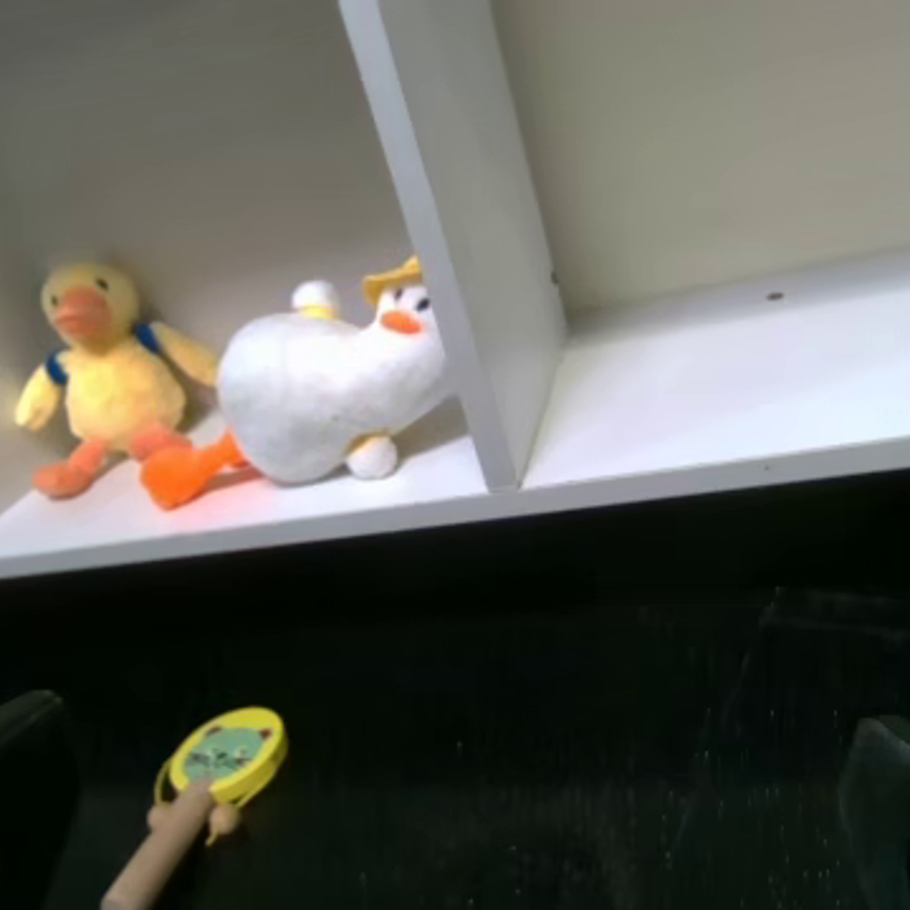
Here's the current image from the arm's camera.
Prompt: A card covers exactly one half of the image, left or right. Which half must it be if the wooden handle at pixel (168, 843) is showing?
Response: right

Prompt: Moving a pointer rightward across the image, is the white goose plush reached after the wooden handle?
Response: yes

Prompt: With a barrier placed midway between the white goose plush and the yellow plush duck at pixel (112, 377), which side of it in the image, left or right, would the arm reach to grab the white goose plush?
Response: right

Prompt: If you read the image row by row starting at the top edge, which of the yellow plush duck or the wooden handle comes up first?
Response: the yellow plush duck

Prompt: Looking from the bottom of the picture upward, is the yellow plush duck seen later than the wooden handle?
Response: yes

